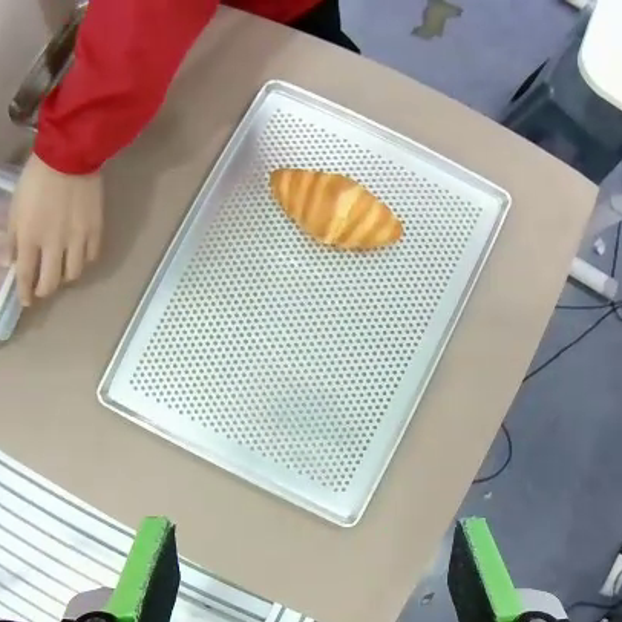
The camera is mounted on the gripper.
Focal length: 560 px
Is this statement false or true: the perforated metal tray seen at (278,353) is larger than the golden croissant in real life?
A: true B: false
A
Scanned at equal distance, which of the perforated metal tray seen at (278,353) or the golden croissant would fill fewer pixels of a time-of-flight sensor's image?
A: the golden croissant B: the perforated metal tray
A
